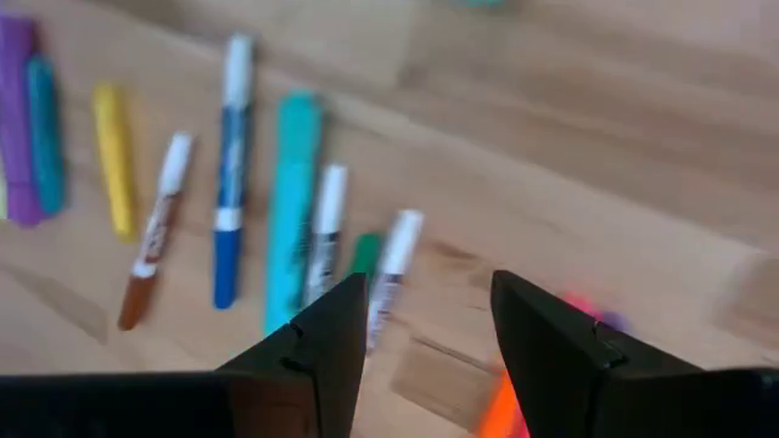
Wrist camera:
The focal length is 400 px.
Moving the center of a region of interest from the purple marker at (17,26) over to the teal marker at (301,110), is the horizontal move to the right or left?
right
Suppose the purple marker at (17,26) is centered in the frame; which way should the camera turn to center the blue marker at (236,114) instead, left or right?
right
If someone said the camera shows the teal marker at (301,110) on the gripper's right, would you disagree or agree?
disagree
